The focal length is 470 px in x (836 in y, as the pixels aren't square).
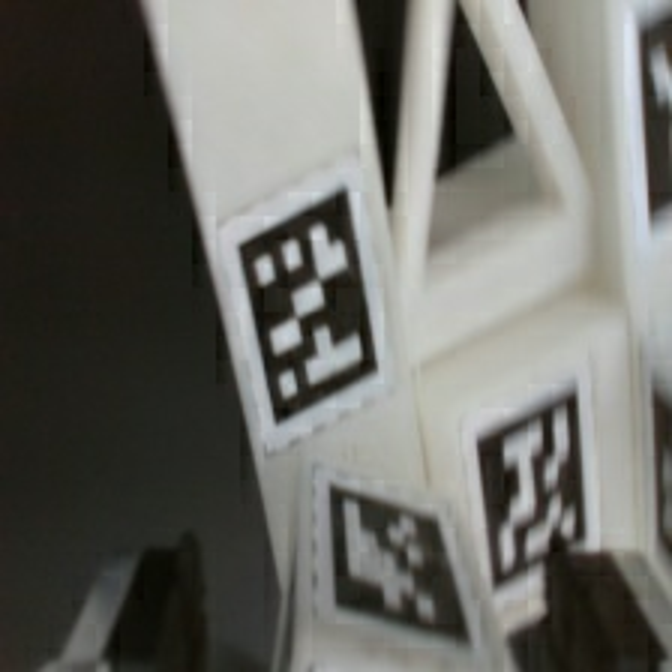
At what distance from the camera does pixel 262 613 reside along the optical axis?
0.20m
